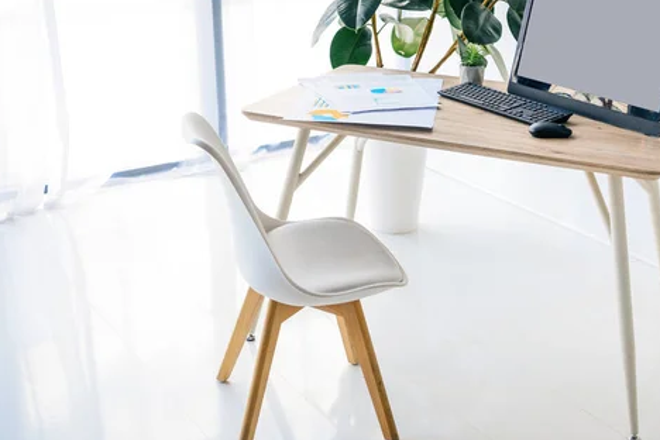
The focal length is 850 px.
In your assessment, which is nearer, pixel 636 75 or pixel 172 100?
pixel 636 75

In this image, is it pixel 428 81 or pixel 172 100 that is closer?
pixel 428 81

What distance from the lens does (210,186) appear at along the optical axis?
3.46m

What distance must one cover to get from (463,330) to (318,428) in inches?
23.9

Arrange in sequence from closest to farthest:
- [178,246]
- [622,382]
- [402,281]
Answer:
[402,281]
[622,382]
[178,246]

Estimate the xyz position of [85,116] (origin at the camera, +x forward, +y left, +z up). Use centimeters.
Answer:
(331, 94, 40)

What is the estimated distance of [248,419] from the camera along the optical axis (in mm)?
1888

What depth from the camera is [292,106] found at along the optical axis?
2151 mm

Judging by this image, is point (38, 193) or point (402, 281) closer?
point (402, 281)

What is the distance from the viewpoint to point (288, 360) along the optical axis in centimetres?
233

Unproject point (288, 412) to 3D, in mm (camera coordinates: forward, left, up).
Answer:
(2115, 102, -475)

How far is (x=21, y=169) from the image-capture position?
3.11 metres

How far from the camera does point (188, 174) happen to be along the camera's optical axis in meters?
3.57

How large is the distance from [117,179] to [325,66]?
3.40 feet

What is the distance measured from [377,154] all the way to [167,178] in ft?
3.28

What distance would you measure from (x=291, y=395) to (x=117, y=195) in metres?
1.52

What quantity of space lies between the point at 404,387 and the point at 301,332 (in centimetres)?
40

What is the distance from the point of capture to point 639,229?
2880 mm

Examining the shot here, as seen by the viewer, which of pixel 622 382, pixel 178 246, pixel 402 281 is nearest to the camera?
pixel 402 281

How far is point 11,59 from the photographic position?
300cm

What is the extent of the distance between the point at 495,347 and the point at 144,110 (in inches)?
70.3

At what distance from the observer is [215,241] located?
302cm

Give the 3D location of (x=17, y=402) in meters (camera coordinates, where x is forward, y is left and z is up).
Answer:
(2.15, 0.78, -0.45)
